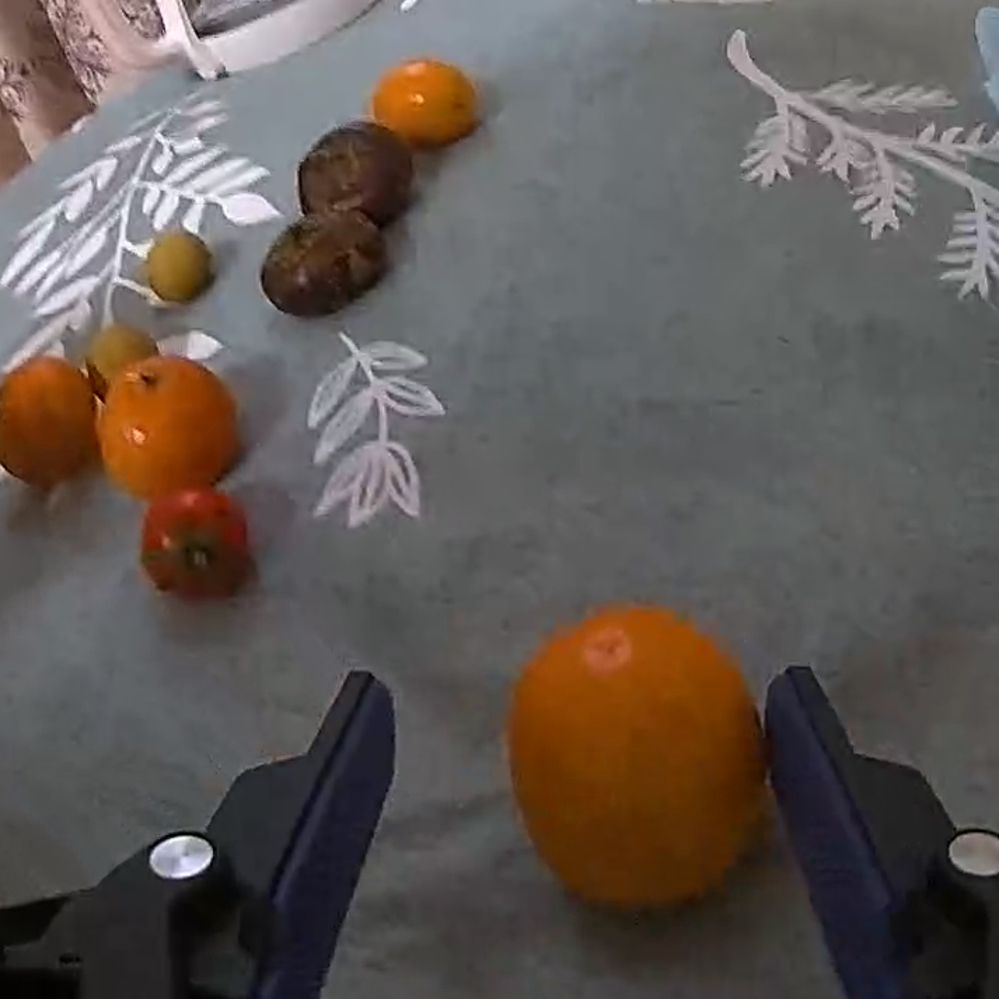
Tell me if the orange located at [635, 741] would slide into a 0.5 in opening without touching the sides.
nope
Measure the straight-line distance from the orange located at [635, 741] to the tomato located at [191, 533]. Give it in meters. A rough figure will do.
approximately 0.13 m
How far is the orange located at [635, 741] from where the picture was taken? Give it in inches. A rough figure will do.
approximately 4 in
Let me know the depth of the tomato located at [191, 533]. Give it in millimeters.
approximately 178 mm
